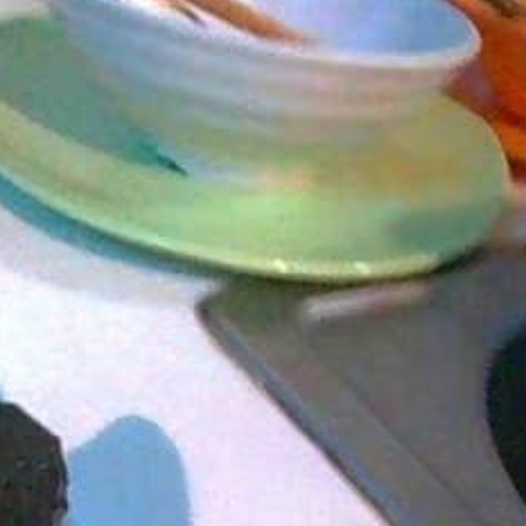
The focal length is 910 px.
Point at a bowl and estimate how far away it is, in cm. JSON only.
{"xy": [235, 104], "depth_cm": 27.9}
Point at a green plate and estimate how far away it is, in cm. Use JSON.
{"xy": [396, 206], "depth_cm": 32.5}
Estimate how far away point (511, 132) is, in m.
0.436
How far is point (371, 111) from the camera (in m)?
0.287
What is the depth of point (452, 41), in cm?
32.3
